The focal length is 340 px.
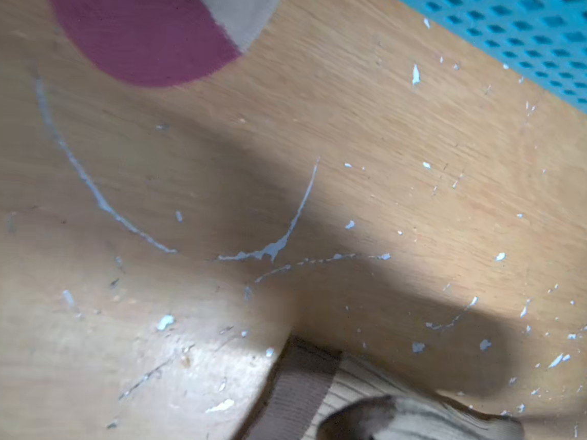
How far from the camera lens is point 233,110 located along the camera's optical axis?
0.143 meters

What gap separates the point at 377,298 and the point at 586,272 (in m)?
0.168

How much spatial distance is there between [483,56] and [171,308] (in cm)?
18.3

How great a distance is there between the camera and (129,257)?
14.2 centimetres

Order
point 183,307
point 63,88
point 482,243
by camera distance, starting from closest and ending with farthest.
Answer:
point 63,88 < point 183,307 < point 482,243

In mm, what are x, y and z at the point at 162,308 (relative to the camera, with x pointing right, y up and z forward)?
(-53, -35, 148)

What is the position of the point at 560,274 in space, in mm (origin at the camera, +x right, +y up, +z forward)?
(180, -34, 209)

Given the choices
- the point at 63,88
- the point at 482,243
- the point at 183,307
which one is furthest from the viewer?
the point at 482,243

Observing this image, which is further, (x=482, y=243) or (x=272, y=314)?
(x=482, y=243)

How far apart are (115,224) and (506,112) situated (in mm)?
192

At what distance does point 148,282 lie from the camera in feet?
0.475

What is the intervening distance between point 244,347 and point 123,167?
8.5 cm

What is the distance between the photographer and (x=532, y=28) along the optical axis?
0.388ft

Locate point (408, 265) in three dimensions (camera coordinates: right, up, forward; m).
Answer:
(0.061, -0.023, 0.176)

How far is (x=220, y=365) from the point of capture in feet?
0.517

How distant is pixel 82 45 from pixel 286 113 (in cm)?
7.0

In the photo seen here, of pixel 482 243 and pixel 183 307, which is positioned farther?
pixel 482 243

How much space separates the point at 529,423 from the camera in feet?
0.741

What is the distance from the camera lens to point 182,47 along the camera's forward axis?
13.1 centimetres

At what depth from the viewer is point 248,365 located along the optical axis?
0.161m

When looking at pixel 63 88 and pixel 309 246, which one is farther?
pixel 309 246

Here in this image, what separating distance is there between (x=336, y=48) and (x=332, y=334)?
123 millimetres

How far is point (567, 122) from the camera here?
190 millimetres
